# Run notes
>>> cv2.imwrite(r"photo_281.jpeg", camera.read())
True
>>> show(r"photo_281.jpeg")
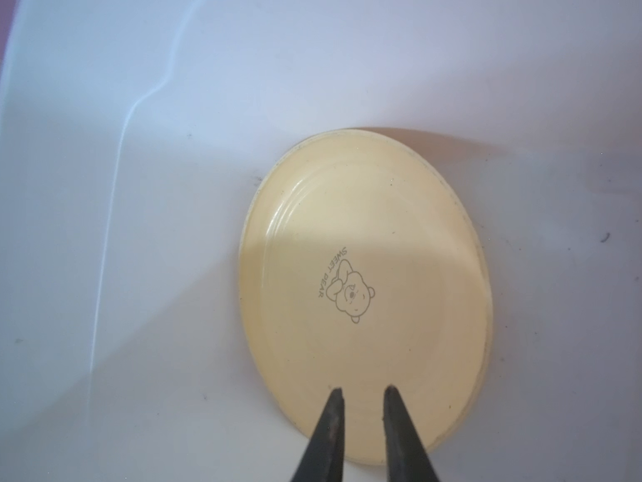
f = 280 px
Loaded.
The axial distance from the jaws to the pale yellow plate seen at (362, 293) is four inches.
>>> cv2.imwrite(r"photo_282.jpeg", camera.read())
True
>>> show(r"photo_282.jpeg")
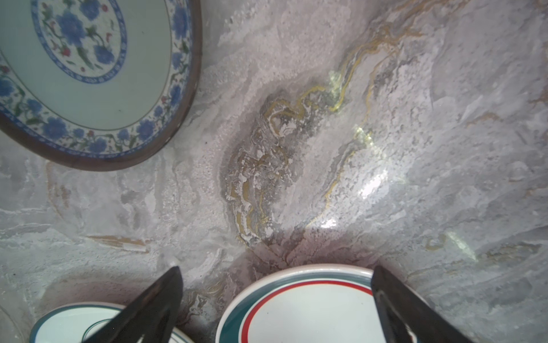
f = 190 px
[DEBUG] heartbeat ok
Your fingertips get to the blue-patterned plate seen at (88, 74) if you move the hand four inches left, three inches up and three inches forward.
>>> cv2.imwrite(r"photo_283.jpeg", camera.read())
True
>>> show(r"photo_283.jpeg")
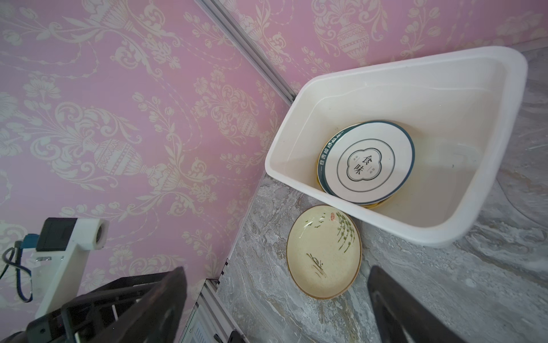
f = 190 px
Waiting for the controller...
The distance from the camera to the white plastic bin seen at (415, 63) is eleven inches.
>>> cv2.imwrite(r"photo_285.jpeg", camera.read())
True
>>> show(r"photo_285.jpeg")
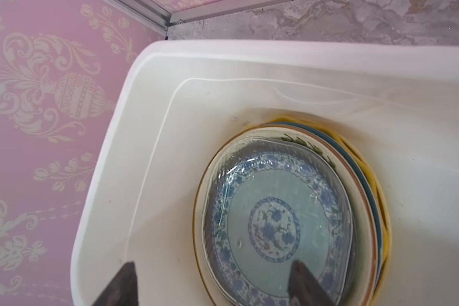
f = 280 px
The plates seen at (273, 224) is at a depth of eleven inches.
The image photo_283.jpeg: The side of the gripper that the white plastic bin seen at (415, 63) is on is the right.
